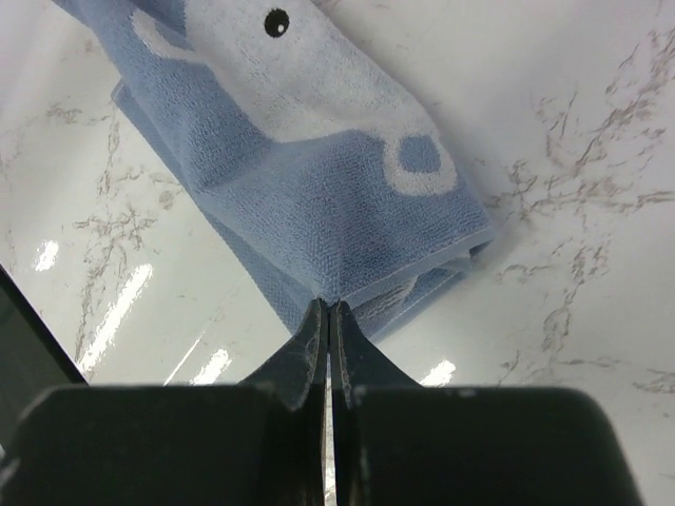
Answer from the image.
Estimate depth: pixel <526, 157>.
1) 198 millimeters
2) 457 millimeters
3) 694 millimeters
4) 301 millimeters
1
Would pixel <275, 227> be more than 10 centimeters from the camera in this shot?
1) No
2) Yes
2
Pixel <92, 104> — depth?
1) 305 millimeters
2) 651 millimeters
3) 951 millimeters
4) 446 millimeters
1
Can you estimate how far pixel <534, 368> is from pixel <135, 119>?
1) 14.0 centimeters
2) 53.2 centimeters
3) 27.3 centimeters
3
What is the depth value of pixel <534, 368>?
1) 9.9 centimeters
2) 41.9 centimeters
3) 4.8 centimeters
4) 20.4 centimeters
4
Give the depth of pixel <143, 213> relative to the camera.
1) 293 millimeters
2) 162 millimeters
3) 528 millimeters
1
